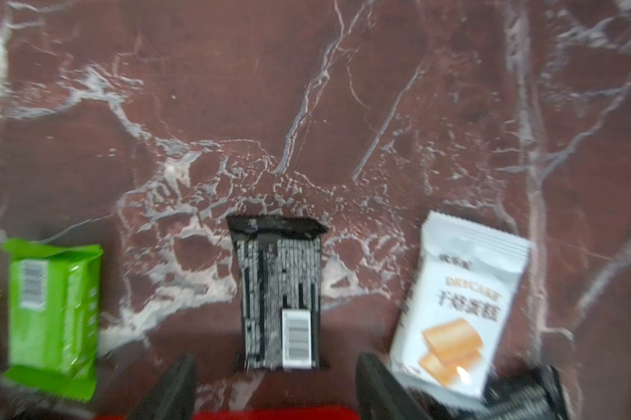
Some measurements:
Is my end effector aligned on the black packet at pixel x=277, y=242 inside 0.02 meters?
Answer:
Yes.
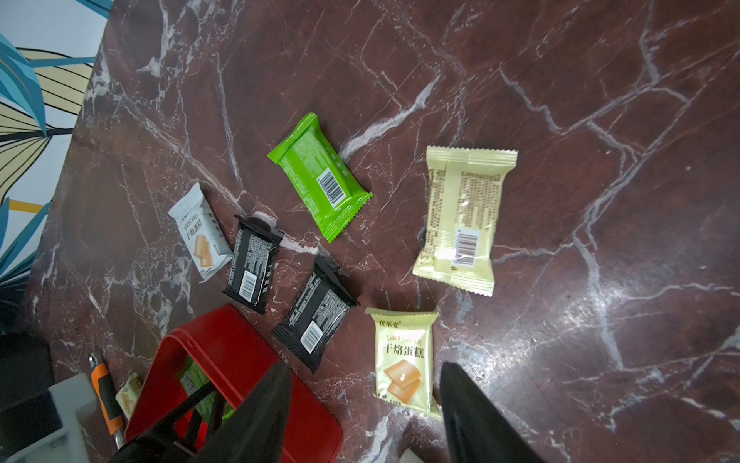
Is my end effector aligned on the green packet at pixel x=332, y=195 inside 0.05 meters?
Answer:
Yes.
